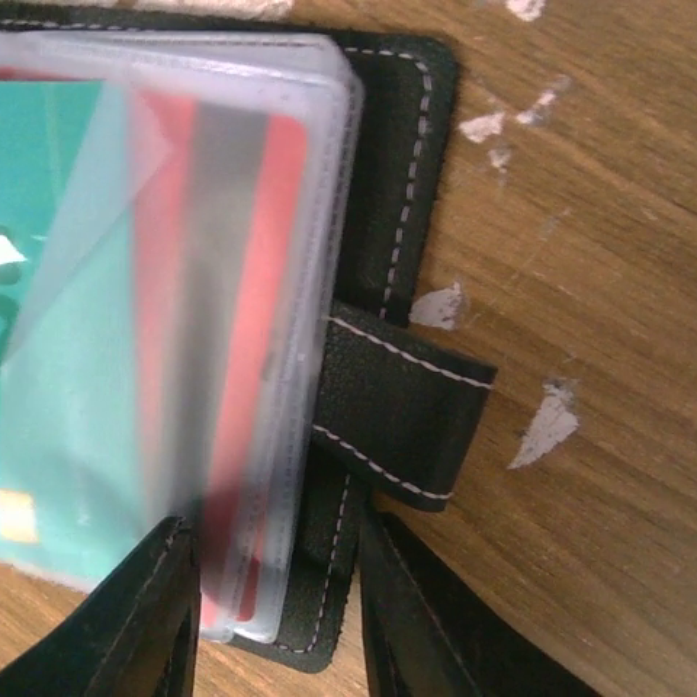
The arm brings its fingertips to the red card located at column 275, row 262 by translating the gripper 0.1 cm to the left, 4.9 cm up and 0.2 cm forward.
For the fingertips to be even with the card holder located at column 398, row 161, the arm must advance 1.1 cm.
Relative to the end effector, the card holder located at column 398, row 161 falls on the right.
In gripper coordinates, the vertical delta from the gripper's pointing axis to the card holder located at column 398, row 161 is 6.0 cm up.
